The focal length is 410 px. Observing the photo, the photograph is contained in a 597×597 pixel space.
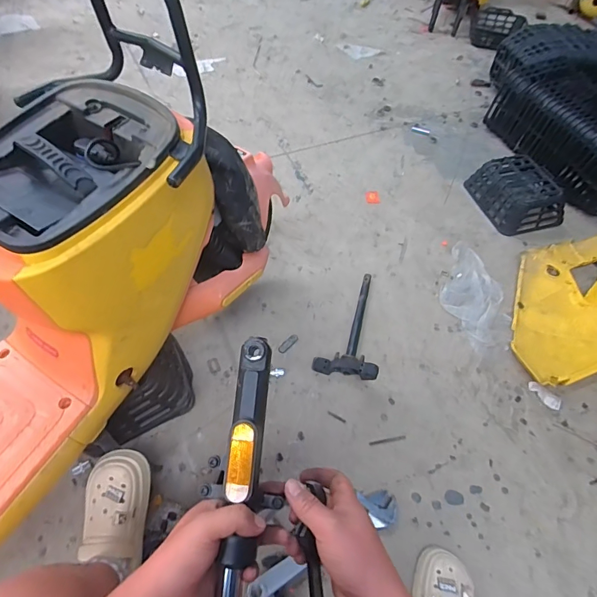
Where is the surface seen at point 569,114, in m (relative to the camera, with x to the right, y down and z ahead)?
(1.000, -0.680, 1.504)

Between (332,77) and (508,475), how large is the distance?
1.934m

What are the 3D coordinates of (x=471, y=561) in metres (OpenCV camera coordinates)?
(0.366, 0.555, 0.863)

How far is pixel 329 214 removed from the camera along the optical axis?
148.2 cm

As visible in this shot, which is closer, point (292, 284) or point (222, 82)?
point (292, 284)

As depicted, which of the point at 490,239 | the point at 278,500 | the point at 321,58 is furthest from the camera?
the point at 321,58

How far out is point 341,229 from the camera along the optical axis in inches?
56.64

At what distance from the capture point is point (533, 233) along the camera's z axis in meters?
1.524

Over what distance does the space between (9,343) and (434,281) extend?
1.127m

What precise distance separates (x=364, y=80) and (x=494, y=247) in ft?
3.941

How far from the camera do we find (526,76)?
1633mm

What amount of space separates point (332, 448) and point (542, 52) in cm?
192.8

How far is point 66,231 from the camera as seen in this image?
20.08 inches

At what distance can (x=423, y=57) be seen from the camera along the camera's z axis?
88.64 inches

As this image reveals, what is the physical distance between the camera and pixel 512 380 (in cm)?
111.2

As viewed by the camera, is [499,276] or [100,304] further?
[499,276]

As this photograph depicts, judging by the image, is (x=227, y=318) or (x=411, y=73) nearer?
(x=227, y=318)

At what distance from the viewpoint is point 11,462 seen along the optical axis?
2.155 feet

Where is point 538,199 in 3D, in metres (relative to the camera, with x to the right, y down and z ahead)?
(0.806, -0.332, 1.373)

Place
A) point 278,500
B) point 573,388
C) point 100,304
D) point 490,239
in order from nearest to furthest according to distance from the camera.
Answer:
point 278,500
point 100,304
point 573,388
point 490,239

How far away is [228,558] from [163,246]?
44.2 cm

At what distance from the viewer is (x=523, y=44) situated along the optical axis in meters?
1.882

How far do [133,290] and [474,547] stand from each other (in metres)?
0.870
